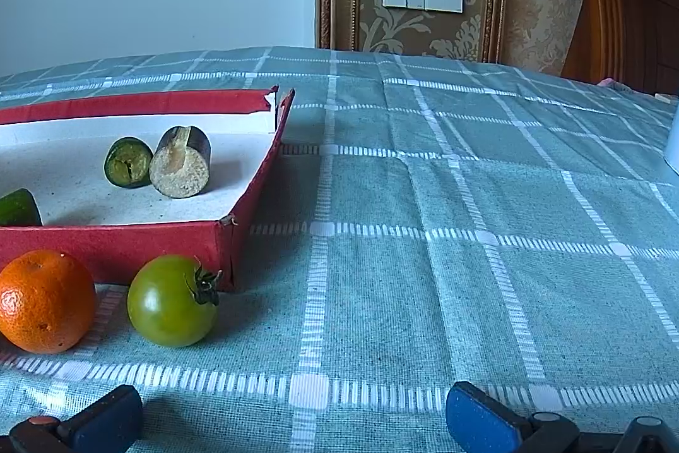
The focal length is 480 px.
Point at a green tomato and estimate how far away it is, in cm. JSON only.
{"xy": [171, 296], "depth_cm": 16.2}
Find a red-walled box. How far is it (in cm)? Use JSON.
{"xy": [48, 148], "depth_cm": 33.8}
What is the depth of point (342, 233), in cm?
23.9
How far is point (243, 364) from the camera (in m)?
0.17
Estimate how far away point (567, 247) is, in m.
0.23
